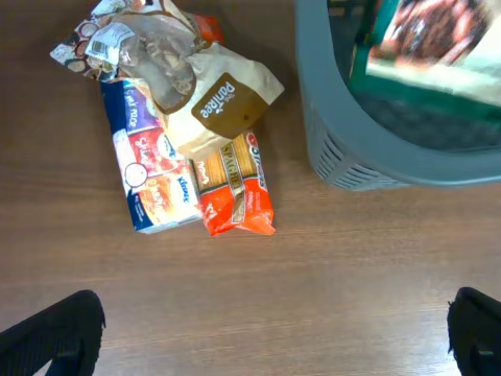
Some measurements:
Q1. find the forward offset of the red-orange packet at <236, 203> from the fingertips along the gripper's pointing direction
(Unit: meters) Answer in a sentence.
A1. Looking down the gripper's axis, the fingertips are behind the red-orange packet at <236, 203> by 0.267 m.

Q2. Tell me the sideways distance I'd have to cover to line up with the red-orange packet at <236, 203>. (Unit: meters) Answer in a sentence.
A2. The horizontal offset in the image from the tool tip to the red-orange packet at <236, 203> is 0.058 m left.

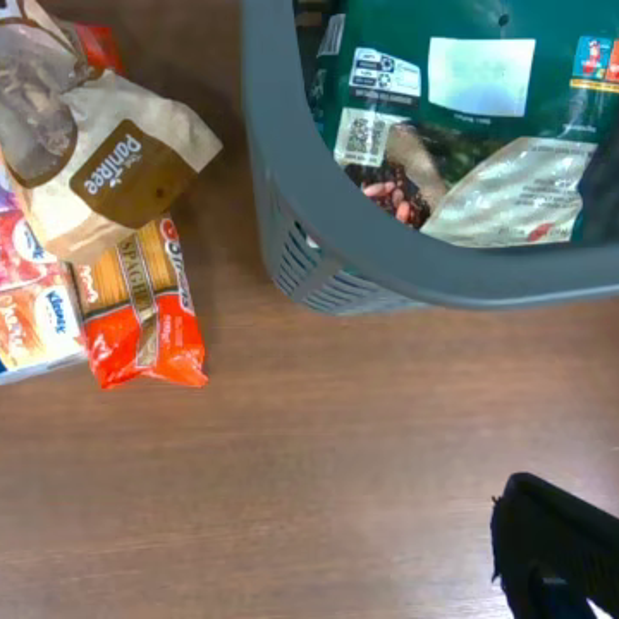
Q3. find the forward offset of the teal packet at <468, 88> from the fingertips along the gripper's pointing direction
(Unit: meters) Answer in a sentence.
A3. Looking down the gripper's axis, the fingertips are behind the teal packet at <468, 88> by 0.294 m.

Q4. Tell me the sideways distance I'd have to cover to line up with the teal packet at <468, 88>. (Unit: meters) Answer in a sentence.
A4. The horizontal offset in the image from the tool tip to the teal packet at <468, 88> is 0.147 m right.

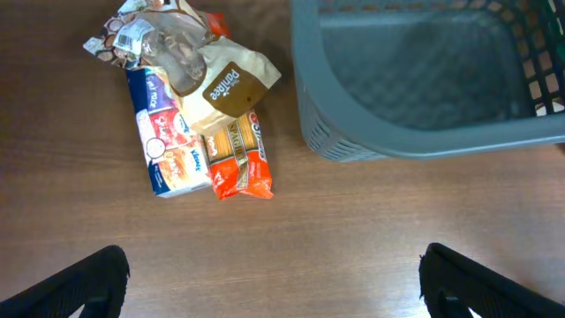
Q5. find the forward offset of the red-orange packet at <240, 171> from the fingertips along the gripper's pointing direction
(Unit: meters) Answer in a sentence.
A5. Looking down the gripper's axis, the fingertips are behind the red-orange packet at <240, 171> by 0.267 m.

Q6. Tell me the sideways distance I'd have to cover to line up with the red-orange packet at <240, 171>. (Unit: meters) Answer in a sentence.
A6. The horizontal offset in the image from the tool tip to the red-orange packet at <240, 171> is 0.058 m left.

